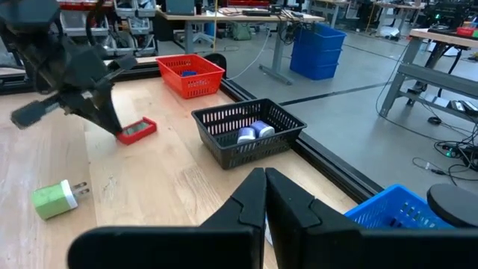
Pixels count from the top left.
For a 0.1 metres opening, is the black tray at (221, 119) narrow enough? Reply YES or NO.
NO.

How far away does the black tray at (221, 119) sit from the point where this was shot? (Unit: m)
0.420

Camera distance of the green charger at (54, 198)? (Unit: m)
0.259

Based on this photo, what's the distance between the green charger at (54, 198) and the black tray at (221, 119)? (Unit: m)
0.252

